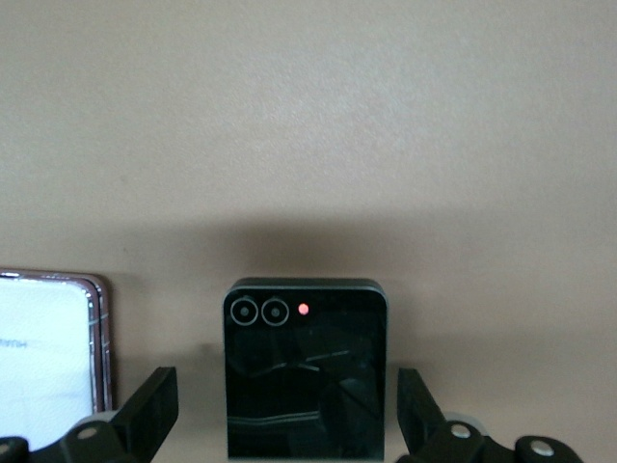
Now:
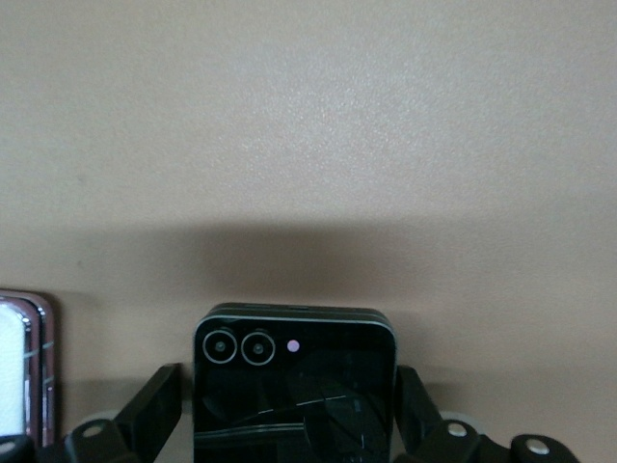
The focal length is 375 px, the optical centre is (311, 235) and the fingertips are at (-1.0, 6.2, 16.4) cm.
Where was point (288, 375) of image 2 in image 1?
[300, 333]
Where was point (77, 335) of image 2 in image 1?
[126, 308]
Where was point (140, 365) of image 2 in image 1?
[178, 331]
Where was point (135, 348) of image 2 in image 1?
[173, 318]
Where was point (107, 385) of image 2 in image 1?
[152, 349]
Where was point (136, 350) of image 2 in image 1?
[174, 319]
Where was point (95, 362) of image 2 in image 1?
[141, 329]
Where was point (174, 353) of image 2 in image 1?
[205, 320]
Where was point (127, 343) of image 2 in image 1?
[167, 314]
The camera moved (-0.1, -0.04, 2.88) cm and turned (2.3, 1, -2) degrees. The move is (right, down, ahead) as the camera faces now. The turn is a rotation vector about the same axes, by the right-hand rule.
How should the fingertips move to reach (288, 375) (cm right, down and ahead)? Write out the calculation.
Match in image 1: (300, 333)
Lens distortion: small
Corrected for the turn = (300, 333) rotated by (-2.3, -1, 2) degrees = (290, 349)
Disparity in y = 349 − 375 = -26 px
Pixels from centre = 349 − 235 = 114 px
Depth = (focal length × move down − pixels from centre × move ahead) ÷ disparity = (375 × (-0.04) − 114 × 2.88) ÷ (-26) = (-15 − 328.32) ÷ (-26) = -343.32 ÷ (-26) = 13.2 cm
Right of the camera = (x − centre x) × depth ÷ focal length = (288 − 311) × 13.2 ÷ 375 = -0.8 cm
Down from the camera = (y − centre y) × depth ÷ focal length = (375 − 235) × 13.2 ÷ 375 = 4.9 cm
From the fingertips = (right, down, depth) − fingertips = (-0.8, 4.9, 13.2) − (-1.0, 6.2, 16.4) = (0.2, -1.3, -3.2) cm
Between the fingers? maybe
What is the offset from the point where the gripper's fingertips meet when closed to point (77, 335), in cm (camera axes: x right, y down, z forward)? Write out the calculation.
Match in image 1: (126, 308)
Lens distortion: small
Corrected for the turn = (126, 308) rotated by (-2.3, -1, 2) degrees = (113, 318)
Disparity in x = 113 − 77 = 36 px
Pixels from centre = 113 − 311 = -198 px
Depth = (focal length × move right − pixels from centre × move ahead) ÷ disparity = (375 × (-0.1) − (-198) × 2.88) ÷ 36 = (-37.5 − (-570.24)) ÷ 36 = 532.74 ÷ 36 = 14.8 cm
Right of the camera = (x − centre x) × depth ÷ focal length = (77 − 311) × 14.8 ÷ 375 = -9.2 cm
Down from the camera = (y − centre y) × depth ÷ focal length = (335 − 235) × 14.8 ÷ 375 = 3.9 cm
From the fingertips = (right, down, depth) − fingertips = (-9.2, 3.9, 14.8) − (-1.0, 6.2, 16.4) = (-8.2, -2.3, -1.6) cm
Between the fingers? no
